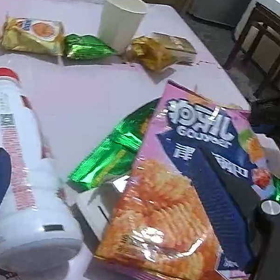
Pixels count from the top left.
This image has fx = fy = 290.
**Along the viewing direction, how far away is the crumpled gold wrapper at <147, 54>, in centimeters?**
Somewhere near 43.1 cm.

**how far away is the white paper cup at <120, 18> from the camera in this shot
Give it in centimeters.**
It's about 38.4 cm away.

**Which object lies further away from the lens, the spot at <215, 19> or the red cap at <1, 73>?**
The more distant is the spot at <215, 19>.

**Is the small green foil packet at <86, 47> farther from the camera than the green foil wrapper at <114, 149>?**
yes

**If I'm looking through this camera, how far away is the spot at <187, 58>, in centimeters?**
The camera is 48.7 cm from the spot at <187, 58>.

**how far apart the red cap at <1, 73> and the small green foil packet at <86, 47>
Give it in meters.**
~0.153 m

